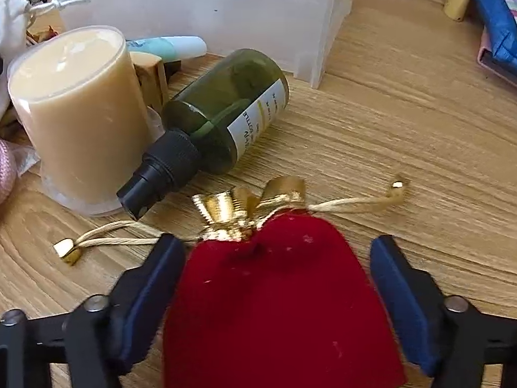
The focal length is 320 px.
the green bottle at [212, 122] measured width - 38 mm
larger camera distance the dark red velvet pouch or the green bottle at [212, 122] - The green bottle
